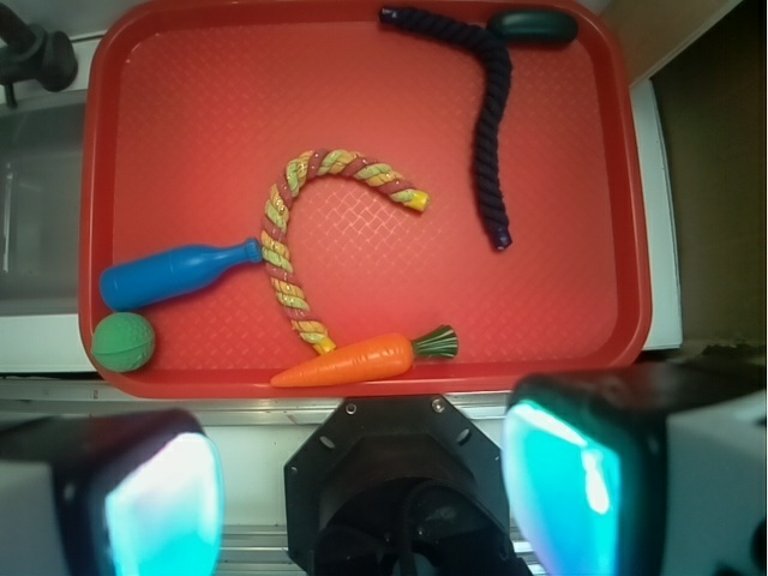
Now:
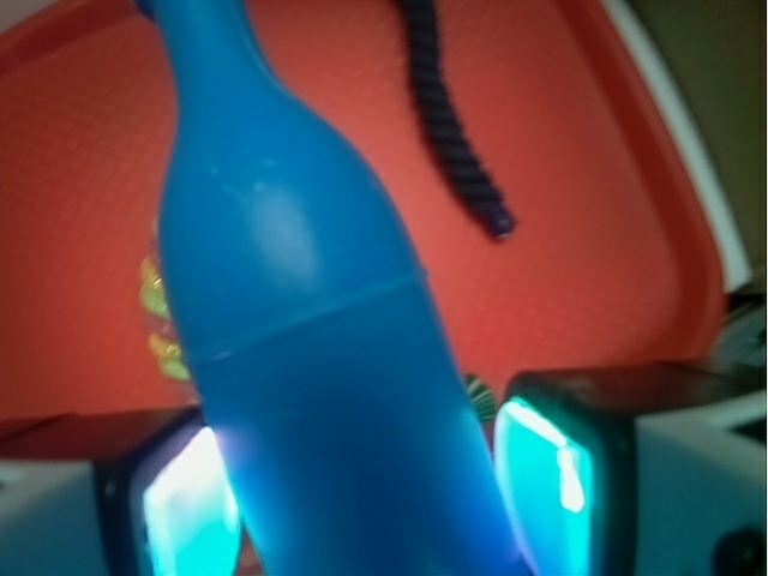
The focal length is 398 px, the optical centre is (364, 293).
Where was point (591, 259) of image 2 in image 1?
[556, 286]
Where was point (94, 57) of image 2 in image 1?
[274, 42]
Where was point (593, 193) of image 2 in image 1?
[574, 243]
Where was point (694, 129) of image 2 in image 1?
[673, 223]
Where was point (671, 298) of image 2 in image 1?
[606, 333]
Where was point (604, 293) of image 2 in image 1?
[557, 311]
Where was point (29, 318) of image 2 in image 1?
[181, 197]
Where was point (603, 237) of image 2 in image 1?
[570, 274]
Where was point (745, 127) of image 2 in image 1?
[710, 234]
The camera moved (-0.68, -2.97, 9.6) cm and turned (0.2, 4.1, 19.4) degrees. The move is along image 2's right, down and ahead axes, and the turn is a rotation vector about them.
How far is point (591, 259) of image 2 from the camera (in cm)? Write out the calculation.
Same point in image 1: (556, 286)
Lens distortion: small
With the camera's turn undone = (556, 286) rotated by (-0.2, -4.1, -19.4) degrees = (510, 231)
Disparity in x = 510 - 591 = -81 px
Pixels from centre = 510 - 364 = 146 px
Depth = (focal length * move right - pixels from centre * move ahead) / disparity = (398 * (-0.68) - 146 * 9.6) / (-81) = (-270.64 - 1401.6) / (-81) = -1672.24 / (-81) = 20.6 cm
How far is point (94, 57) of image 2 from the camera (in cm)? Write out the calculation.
Same point in image 1: (274, 42)
Lens distortion: too large to triangulate
Depth by eye ≈ 19.6 cm
